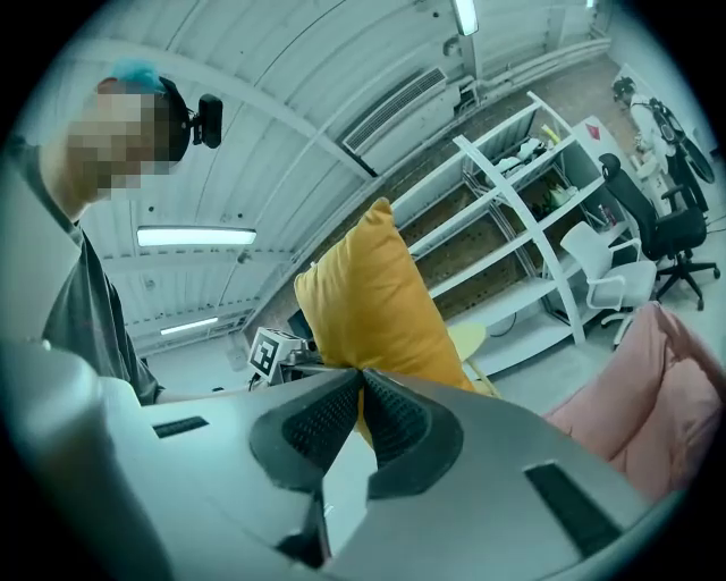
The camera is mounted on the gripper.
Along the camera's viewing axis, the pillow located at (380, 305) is 0.16 m out.
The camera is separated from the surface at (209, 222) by 1.49 m.
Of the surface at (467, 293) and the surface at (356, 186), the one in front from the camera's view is the surface at (467, 293).
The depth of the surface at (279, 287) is 3.30 m.
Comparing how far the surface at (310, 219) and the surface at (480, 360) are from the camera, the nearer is the surface at (480, 360).
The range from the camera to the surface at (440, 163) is 1.67 m.
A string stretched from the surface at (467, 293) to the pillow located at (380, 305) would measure 1.95 m.
